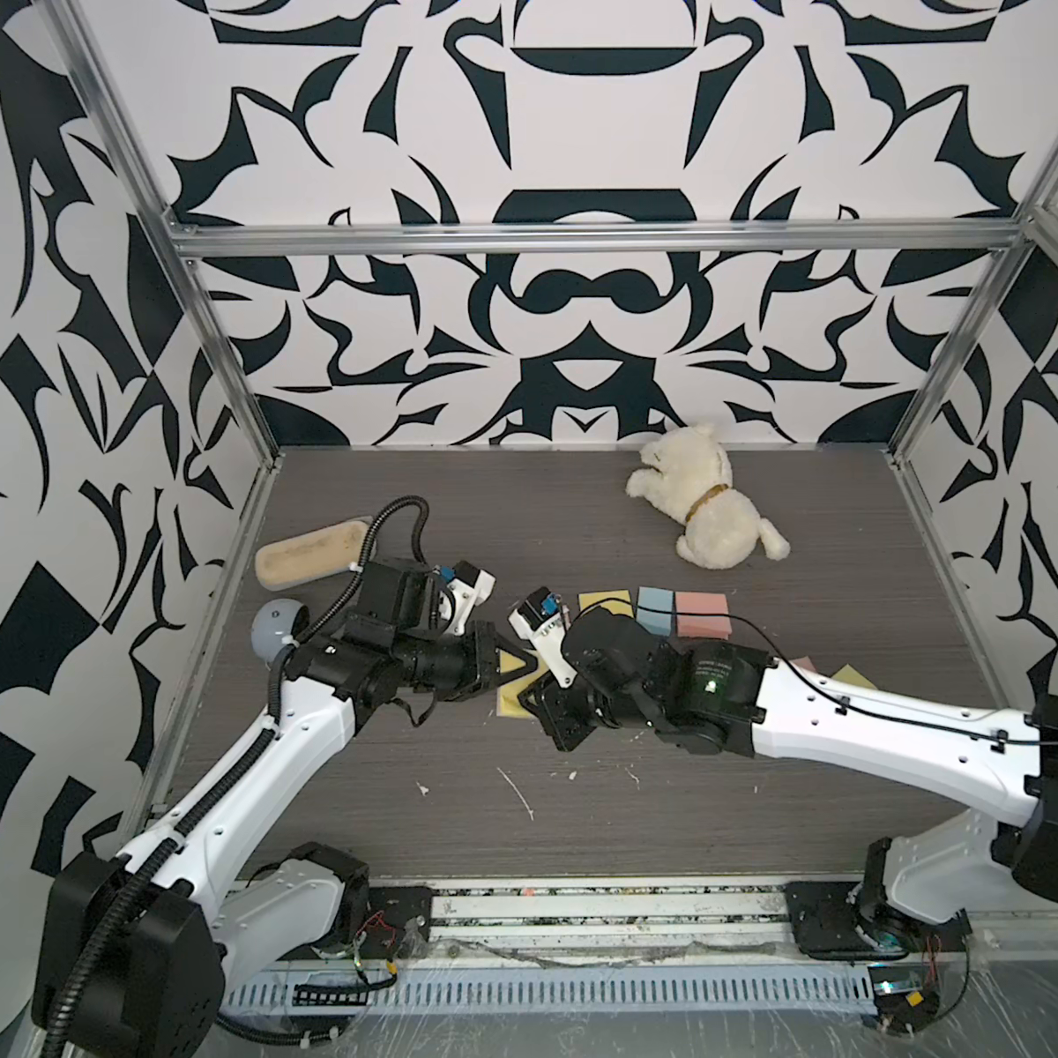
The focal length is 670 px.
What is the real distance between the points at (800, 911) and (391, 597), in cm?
58.4
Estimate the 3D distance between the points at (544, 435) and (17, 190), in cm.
79.9
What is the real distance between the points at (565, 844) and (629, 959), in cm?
13.6
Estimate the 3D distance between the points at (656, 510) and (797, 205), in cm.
47.9
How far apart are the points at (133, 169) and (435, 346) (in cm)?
44.9
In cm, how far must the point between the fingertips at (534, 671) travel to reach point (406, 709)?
16.7
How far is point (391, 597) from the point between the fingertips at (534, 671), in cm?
21.5
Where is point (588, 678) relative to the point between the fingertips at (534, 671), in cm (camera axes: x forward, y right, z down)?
-21.1, 5.2, -4.3
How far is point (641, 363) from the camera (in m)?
1.133
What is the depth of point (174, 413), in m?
0.986
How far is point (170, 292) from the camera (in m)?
0.972
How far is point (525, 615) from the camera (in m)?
0.650
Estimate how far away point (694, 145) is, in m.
0.860
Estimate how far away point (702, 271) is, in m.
1.003
